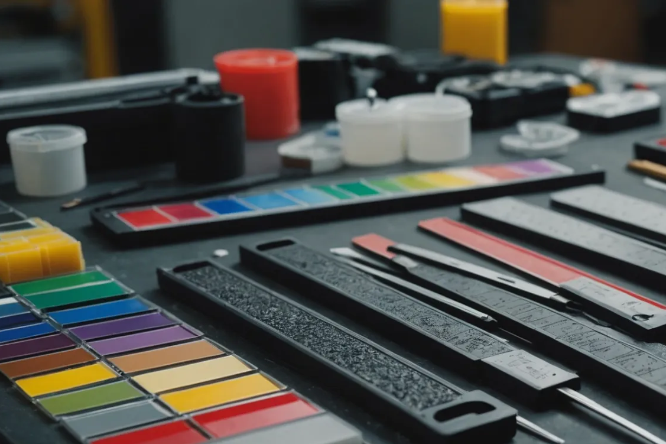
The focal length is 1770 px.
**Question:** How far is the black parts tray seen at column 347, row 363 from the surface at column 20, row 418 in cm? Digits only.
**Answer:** 12.6

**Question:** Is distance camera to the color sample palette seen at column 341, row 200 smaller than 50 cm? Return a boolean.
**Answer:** false

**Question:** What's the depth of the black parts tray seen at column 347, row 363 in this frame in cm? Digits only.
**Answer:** 70.3

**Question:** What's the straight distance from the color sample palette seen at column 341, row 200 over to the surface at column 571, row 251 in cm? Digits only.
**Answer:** 13.8

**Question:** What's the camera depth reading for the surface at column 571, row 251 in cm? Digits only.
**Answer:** 84.0

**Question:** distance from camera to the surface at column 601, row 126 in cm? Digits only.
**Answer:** 107.7

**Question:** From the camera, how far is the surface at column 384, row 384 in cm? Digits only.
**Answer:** 68.4

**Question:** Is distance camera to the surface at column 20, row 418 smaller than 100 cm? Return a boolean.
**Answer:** true

